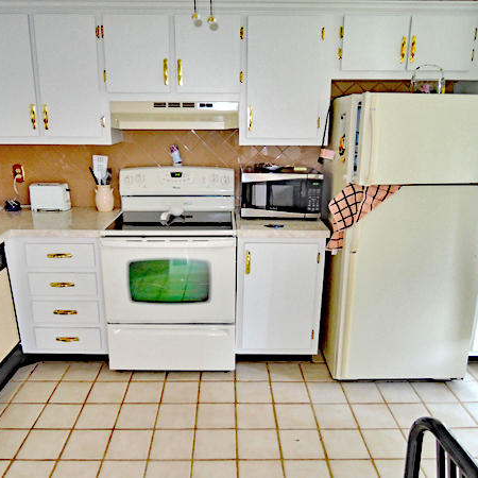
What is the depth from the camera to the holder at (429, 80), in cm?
236.5
